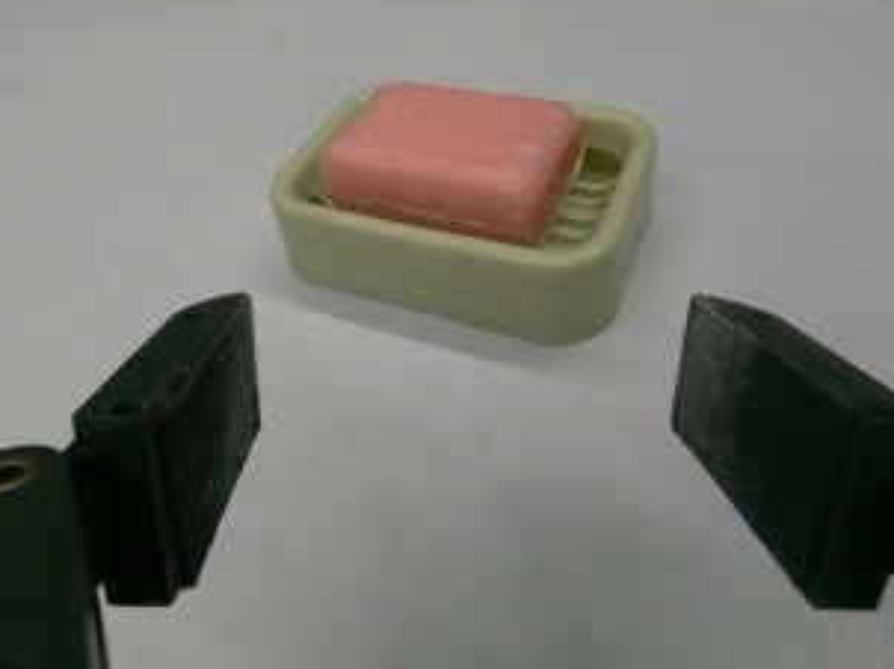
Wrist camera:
- physical length of the pink soap bar (cm): 8
- the pink soap bar camera range (cm): 20
